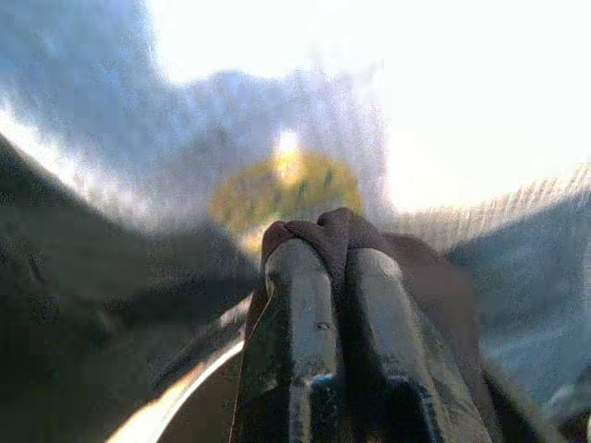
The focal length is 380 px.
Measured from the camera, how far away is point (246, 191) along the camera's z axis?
0.607 feet

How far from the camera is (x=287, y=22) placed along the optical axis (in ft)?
0.424

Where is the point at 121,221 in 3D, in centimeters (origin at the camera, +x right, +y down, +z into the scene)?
(-9.0, -0.1, 18.3)

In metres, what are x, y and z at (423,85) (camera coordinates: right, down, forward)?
(0.052, -0.060, 0.160)

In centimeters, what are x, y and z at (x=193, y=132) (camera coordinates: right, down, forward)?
(-4.5, -3.7, 15.2)

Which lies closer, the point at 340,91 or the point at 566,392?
the point at 340,91

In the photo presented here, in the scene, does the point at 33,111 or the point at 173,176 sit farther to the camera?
the point at 173,176

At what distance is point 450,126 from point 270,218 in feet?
0.340

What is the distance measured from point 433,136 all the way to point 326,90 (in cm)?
6.7

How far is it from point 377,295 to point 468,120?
5.83 inches

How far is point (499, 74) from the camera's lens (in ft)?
0.539

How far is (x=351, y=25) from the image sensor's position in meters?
0.135

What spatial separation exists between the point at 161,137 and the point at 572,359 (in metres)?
0.568

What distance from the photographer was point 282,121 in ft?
0.519

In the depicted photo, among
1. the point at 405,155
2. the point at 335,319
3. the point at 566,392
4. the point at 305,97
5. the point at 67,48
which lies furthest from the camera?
the point at 566,392

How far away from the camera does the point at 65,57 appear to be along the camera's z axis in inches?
4.74

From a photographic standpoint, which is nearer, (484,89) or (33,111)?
(33,111)

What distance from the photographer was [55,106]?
0.432 feet

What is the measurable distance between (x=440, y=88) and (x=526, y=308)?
12.79 inches

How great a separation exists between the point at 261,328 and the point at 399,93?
13.1 centimetres

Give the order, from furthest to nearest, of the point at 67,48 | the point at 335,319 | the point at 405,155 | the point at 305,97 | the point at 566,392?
the point at 566,392 → the point at 405,155 → the point at 305,97 → the point at 67,48 → the point at 335,319

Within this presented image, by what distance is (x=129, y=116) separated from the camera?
0.463ft

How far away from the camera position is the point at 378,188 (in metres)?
0.208
